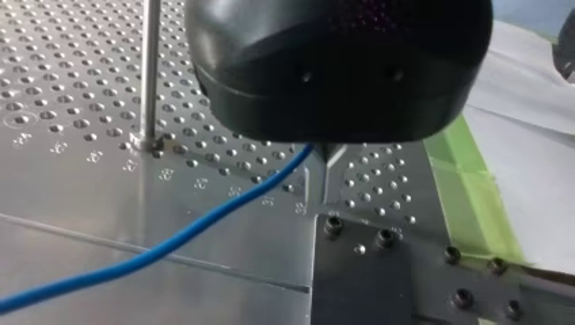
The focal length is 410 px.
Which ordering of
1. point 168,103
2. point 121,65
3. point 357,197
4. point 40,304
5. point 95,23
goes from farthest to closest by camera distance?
point 95,23, point 121,65, point 168,103, point 357,197, point 40,304

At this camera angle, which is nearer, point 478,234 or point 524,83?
point 478,234

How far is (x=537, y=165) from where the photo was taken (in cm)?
35.8

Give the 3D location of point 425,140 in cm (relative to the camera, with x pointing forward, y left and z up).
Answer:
(34.0, -10.9, 2.9)

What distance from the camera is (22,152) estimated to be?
0.723 ft

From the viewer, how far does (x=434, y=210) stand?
10.71 inches

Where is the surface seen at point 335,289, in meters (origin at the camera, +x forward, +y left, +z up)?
(0.199, -0.021, -0.055)

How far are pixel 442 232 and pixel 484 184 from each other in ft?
0.260

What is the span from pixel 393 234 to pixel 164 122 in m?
0.161

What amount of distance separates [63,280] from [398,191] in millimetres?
200

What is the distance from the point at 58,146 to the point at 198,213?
8.8 centimetres

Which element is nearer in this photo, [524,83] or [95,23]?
[95,23]

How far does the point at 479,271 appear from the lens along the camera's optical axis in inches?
9.40

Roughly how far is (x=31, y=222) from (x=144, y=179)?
0.057m

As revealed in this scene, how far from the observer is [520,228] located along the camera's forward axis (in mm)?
282

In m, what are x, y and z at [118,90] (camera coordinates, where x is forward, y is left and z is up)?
(0.284, 0.119, 0.059)

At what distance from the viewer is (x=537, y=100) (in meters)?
0.509

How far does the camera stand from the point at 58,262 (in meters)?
0.178

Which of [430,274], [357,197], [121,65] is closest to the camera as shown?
[430,274]

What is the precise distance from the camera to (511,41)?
691mm

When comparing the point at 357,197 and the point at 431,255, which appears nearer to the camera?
the point at 431,255

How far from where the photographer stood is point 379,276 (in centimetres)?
21.2

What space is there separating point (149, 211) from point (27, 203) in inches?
2.17
